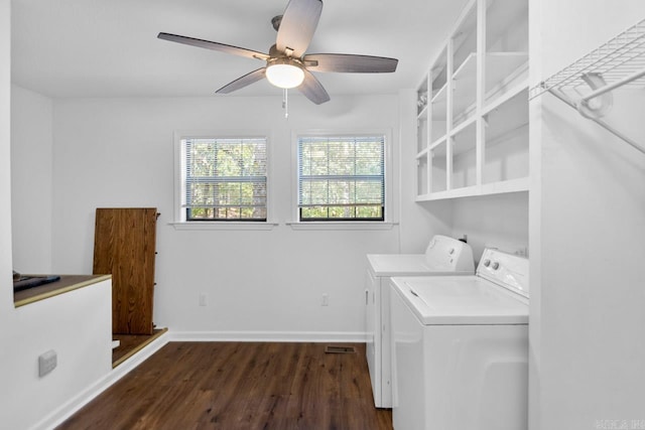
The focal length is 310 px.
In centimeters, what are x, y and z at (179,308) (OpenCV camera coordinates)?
(-143, 94, 312)

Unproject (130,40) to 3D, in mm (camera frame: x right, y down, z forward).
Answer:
(-1287, -1169, 2080)

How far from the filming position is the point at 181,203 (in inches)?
124

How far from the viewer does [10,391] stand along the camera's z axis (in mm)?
1644

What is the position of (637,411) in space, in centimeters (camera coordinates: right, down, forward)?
(102, 63, 100)

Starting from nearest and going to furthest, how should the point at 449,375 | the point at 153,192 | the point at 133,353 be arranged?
the point at 449,375 → the point at 133,353 → the point at 153,192

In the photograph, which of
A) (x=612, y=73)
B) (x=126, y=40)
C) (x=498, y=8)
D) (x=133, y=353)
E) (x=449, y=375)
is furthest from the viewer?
(x=133, y=353)

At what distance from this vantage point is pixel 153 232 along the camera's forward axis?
3049mm

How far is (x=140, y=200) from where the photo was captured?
3139 mm

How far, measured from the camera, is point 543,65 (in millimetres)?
1030

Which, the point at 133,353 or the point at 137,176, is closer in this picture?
the point at 133,353

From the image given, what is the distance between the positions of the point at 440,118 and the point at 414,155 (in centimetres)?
40

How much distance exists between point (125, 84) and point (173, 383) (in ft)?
8.45

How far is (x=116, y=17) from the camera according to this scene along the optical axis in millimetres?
1840

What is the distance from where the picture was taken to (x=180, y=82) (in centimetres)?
274

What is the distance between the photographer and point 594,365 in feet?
3.30

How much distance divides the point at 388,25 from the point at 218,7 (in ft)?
3.30

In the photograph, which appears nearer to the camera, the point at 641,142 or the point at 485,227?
the point at 641,142

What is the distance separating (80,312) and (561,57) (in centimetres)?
287

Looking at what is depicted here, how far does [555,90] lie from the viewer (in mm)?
949

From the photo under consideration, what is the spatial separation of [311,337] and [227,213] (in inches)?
59.6

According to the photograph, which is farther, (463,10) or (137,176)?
(137,176)

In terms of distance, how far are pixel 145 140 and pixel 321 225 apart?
6.49 feet
